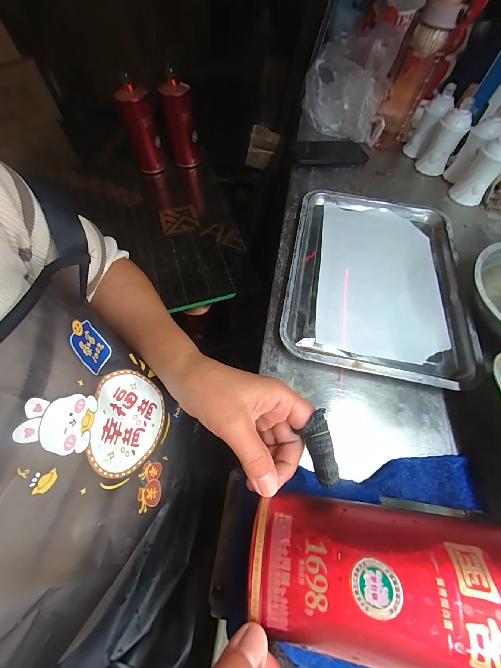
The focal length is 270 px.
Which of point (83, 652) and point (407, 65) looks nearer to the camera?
point (83, 652)

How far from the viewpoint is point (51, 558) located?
16.4cm

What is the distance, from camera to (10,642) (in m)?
0.138

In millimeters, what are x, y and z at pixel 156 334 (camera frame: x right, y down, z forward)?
(-87, 1, 247)

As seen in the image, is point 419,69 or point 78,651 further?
point 419,69

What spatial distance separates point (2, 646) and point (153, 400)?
15.7 centimetres

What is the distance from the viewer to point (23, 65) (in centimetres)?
116.2

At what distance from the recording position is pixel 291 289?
15.05 inches

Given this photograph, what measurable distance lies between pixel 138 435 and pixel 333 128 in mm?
784

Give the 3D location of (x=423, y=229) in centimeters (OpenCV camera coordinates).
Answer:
(31.6, -19.1, 48.3)

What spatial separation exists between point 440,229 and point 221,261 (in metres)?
0.418

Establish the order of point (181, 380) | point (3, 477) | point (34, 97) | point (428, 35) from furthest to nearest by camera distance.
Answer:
1. point (34, 97)
2. point (428, 35)
3. point (181, 380)
4. point (3, 477)

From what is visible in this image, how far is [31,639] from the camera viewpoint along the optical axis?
15.3 cm

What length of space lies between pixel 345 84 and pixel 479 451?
72.5 centimetres

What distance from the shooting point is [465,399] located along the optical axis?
12.60 inches

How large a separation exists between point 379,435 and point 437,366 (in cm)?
12.4

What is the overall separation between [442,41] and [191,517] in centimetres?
87.0

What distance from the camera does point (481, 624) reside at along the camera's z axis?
13.6 cm

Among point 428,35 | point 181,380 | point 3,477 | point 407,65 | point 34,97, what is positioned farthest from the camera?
point 34,97

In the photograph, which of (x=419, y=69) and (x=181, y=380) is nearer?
(x=181, y=380)

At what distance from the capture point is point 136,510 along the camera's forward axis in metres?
0.221

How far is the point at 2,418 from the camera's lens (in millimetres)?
147

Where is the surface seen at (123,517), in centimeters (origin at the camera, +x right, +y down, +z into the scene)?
(-10.1, 14.7, 21.2)
